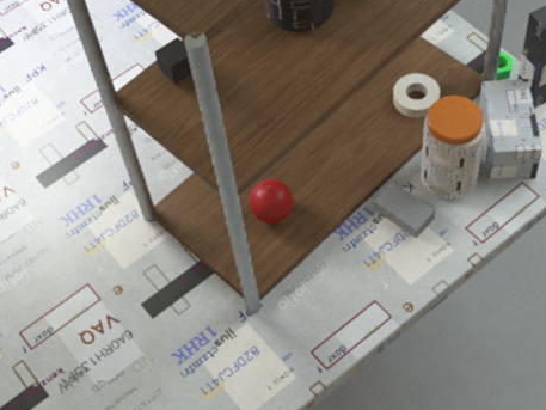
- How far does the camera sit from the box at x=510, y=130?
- 1.41 meters
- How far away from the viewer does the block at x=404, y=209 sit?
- 1.42 meters
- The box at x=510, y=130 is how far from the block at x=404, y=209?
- 0.18 meters
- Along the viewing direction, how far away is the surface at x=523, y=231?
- 1.43 meters
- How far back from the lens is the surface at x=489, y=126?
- 1.42 meters
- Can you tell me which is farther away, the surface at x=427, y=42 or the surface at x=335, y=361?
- The surface at x=427, y=42
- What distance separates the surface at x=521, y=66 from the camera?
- 1.47 meters
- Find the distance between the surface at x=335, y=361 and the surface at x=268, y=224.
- 0.22 meters
